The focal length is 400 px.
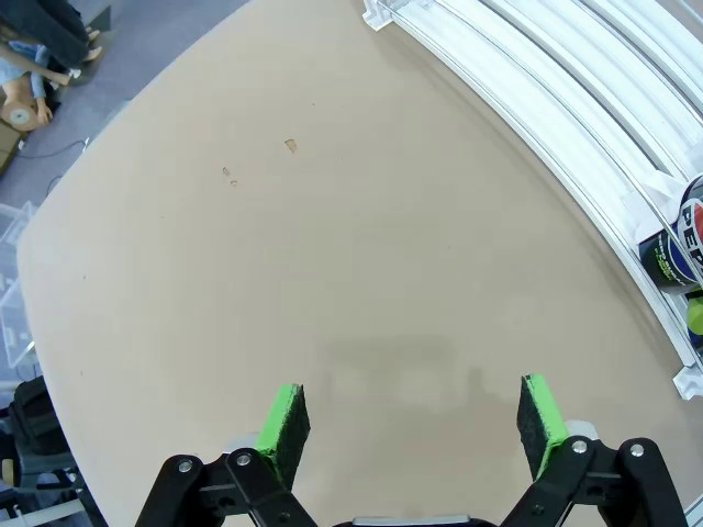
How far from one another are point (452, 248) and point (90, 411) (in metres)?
0.357

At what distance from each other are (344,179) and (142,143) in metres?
0.215

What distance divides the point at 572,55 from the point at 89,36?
256.4 centimetres

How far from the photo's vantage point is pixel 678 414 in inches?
7.44

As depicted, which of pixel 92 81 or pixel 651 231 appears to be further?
pixel 92 81

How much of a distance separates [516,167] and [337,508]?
263 mm

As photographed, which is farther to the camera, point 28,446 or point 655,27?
point 28,446

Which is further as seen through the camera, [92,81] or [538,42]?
[92,81]

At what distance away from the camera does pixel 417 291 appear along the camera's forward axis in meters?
0.250

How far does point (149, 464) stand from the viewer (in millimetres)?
286

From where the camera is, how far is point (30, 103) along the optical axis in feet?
5.337

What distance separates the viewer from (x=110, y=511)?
0.294 meters

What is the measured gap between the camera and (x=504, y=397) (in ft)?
0.741

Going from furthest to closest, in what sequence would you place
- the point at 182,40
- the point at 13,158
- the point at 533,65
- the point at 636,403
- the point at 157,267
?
the point at 13,158
the point at 182,40
the point at 157,267
the point at 533,65
the point at 636,403

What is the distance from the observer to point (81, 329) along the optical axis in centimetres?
32.7

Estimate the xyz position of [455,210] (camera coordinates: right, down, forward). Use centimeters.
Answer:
(6.9, -3.7, 25.1)

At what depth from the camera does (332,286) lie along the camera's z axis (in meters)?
0.266

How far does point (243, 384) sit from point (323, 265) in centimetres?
10.5

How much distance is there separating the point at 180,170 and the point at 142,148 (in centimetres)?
6.4

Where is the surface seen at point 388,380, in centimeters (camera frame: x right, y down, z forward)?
(2.5, 7.2, 24.7)

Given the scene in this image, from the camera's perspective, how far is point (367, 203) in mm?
267

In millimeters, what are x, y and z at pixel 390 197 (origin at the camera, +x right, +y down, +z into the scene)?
(27, -47, 264)

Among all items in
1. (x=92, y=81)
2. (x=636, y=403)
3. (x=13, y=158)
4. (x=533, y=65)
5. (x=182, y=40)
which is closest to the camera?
(x=636, y=403)
